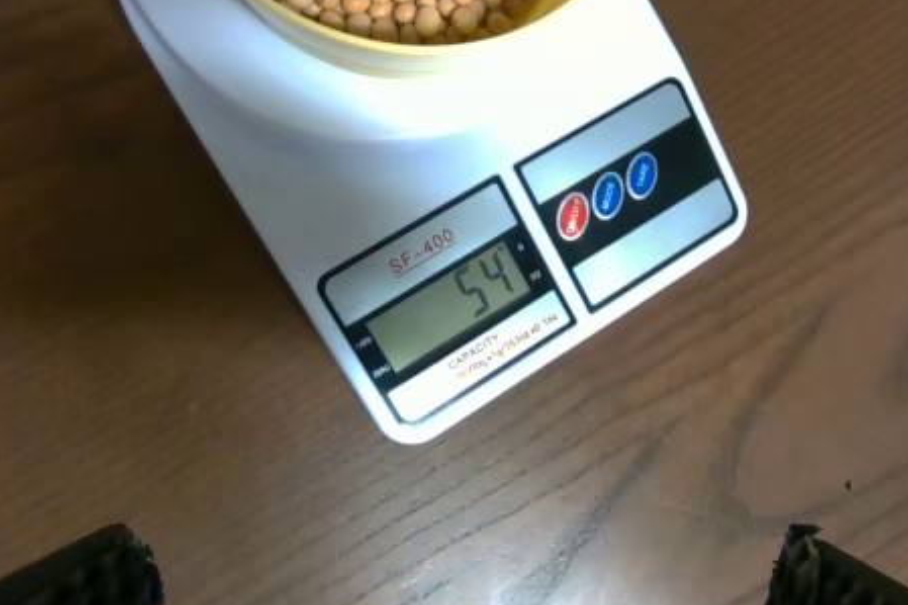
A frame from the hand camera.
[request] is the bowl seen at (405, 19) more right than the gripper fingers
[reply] No
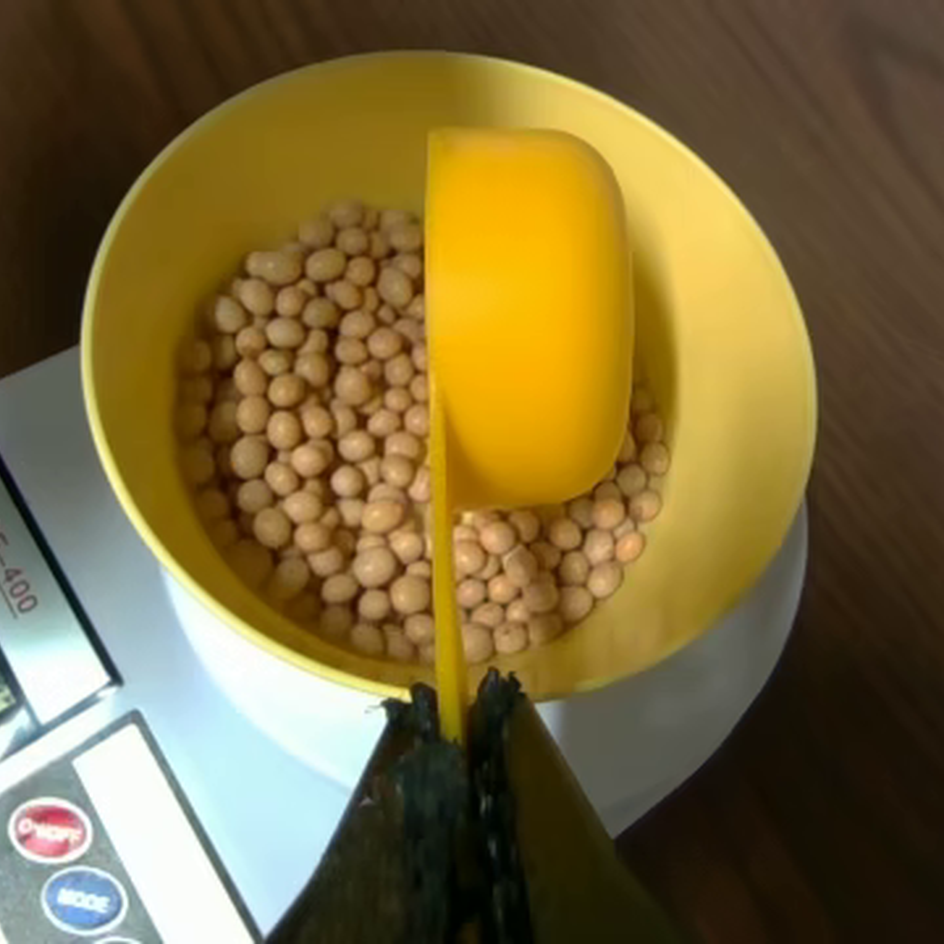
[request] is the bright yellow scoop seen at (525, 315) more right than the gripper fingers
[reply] Yes
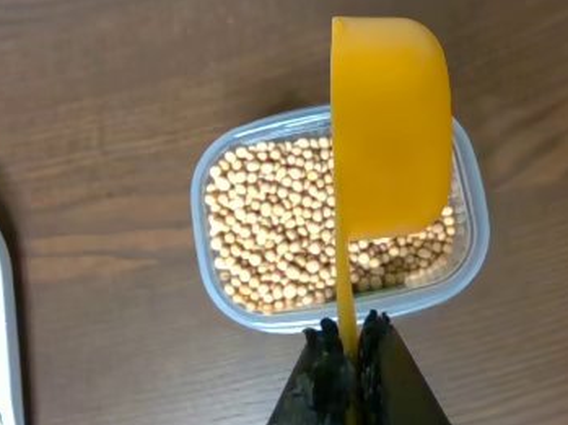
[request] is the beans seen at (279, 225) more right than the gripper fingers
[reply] No
